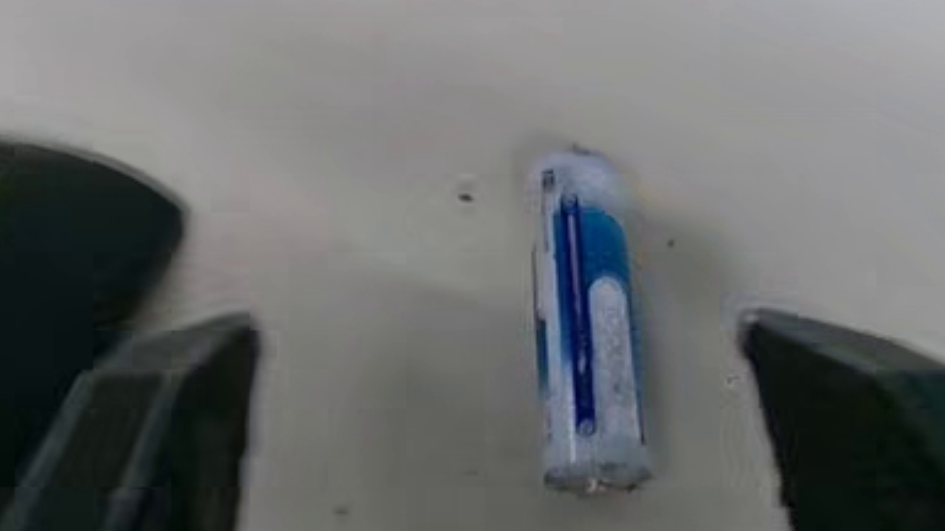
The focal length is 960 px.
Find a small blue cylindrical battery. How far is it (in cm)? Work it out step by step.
Pixel: (586, 316)
Endpoints: (535, 323), (637, 315)
Apparent size = sqrt((637 - 535)**2 + (323 - 315)**2) = 102 px
Physical size ~ 1.3 cm
Depth = focal length * physical size / apparent size = 960 * 1.3 / 102 = 12.2 cm
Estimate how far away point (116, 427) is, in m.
0.069
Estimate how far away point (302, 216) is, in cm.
14.2
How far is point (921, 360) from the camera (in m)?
0.078
